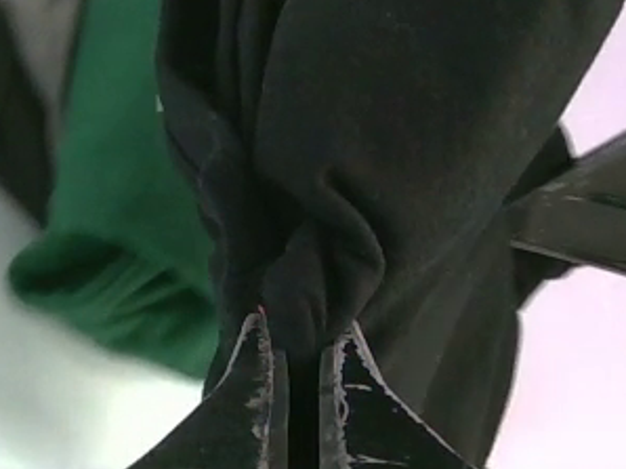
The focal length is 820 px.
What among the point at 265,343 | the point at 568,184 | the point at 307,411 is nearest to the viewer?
the point at 307,411

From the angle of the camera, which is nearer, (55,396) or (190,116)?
(190,116)

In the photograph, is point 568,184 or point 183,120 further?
point 568,184

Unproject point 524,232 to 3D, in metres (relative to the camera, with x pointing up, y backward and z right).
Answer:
(0.001, -0.295, 0.076)

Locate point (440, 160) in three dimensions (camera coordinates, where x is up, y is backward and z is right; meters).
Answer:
(0.013, -0.142, 0.022)

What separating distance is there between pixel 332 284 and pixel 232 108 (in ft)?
0.139

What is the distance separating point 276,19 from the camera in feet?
0.508

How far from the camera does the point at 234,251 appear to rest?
14.2cm

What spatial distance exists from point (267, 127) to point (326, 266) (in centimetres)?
2.8

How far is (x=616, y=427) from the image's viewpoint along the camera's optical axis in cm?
69.2

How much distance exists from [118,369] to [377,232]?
25.0cm

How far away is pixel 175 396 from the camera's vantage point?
0.391m

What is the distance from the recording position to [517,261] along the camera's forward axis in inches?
11.64

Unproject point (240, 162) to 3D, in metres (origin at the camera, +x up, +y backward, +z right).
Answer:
(0.013, -0.147, -0.013)

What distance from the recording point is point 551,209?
29.2 cm

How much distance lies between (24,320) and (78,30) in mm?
114

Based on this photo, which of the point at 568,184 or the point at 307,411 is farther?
the point at 568,184

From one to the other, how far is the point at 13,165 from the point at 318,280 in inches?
8.68

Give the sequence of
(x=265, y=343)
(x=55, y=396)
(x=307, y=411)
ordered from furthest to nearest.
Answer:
(x=55, y=396) > (x=265, y=343) > (x=307, y=411)

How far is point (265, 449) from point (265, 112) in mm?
74

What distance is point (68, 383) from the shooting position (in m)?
0.333

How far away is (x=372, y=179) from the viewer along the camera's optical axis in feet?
0.456

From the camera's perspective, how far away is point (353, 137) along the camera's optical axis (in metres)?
0.140
